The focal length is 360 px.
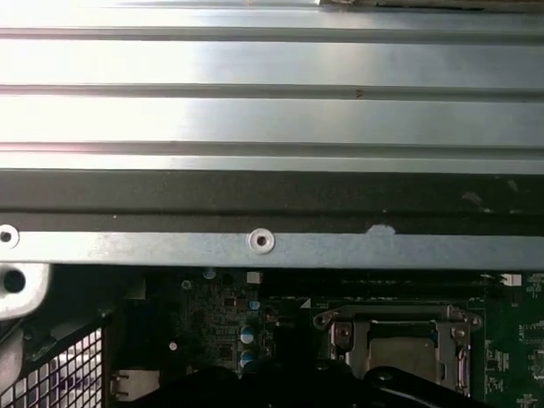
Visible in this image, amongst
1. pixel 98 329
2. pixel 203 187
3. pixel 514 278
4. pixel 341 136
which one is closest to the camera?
pixel 203 187

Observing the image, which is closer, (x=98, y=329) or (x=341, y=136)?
(x=98, y=329)

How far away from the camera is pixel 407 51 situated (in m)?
0.248

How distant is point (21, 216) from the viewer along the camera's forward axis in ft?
0.227

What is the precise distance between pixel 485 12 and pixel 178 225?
0.282 m

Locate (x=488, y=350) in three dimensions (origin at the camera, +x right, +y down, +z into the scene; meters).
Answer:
(0.132, 0.090, 0.216)

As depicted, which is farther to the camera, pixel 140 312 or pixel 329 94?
pixel 329 94

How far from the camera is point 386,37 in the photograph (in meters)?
0.248

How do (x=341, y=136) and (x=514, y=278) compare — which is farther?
(x=341, y=136)

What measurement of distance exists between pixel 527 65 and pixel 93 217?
0.969 feet

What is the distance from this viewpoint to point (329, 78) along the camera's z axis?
24.7cm

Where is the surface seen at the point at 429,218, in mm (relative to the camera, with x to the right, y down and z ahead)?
(30, 3, 69)

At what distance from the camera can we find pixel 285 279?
0.215 m

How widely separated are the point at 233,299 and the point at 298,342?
0.047m

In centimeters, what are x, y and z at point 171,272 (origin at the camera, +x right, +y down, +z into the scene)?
(-6.1, 4.2, 21.5)

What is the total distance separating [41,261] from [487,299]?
23.6 cm

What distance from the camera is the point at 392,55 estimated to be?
24.8 cm

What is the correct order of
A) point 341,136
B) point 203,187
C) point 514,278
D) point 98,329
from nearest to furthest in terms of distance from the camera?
point 203,187 < point 98,329 < point 514,278 < point 341,136

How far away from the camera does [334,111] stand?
0.809 feet

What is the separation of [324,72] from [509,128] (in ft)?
0.436

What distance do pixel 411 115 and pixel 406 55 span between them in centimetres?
4.3

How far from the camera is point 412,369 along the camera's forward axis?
207 mm

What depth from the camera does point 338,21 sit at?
0.811 feet
